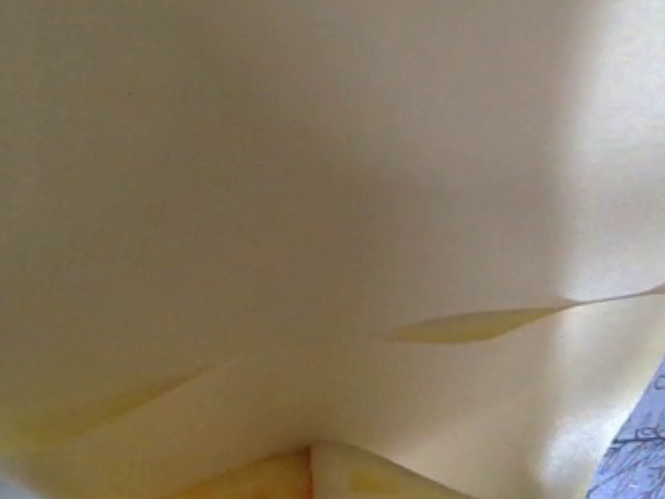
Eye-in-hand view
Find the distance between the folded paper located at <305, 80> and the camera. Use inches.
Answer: That's 2.6 inches.
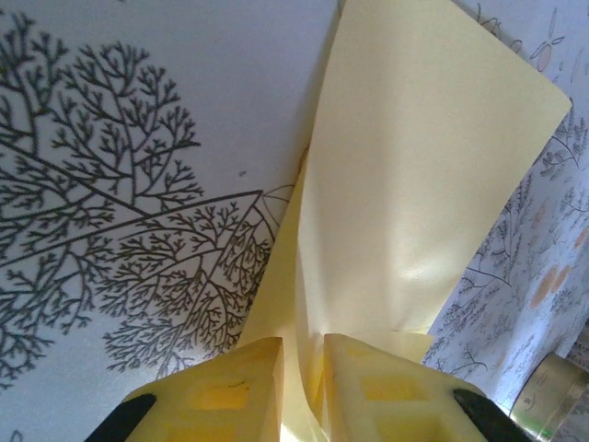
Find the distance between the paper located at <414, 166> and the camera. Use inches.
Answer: That's 4.3 inches.
